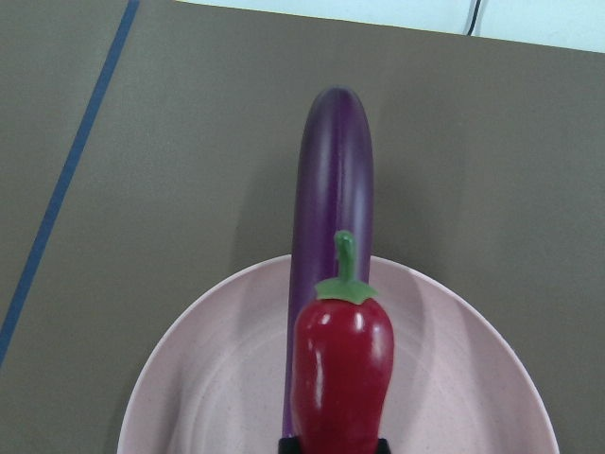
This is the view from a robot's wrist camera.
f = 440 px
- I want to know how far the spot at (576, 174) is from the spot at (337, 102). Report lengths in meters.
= 0.16
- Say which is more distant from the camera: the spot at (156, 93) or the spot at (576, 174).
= spot at (156, 93)
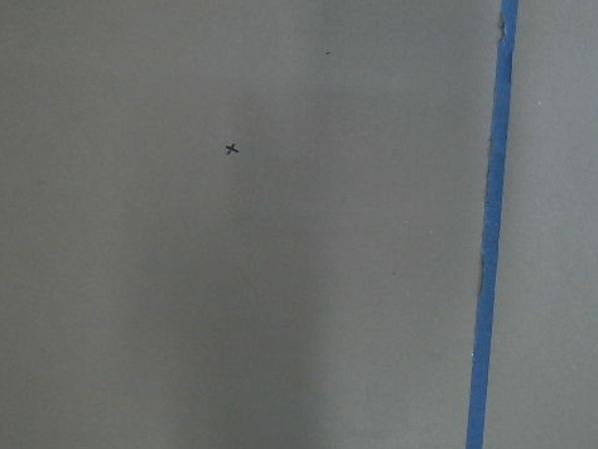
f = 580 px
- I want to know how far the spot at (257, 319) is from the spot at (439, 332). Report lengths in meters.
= 0.11
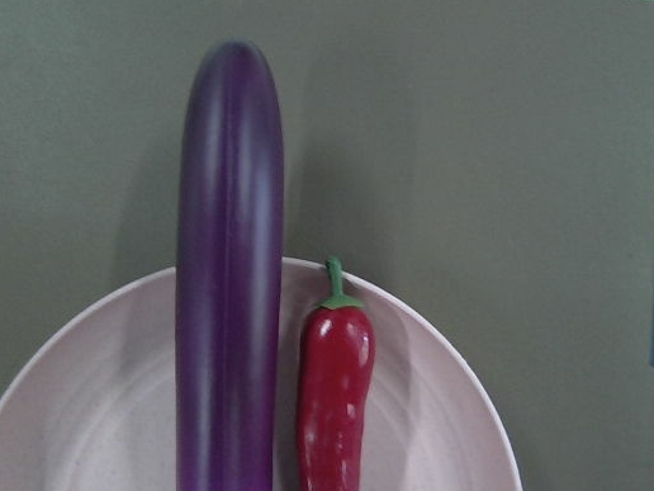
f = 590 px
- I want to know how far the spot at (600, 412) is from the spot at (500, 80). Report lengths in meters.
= 0.17
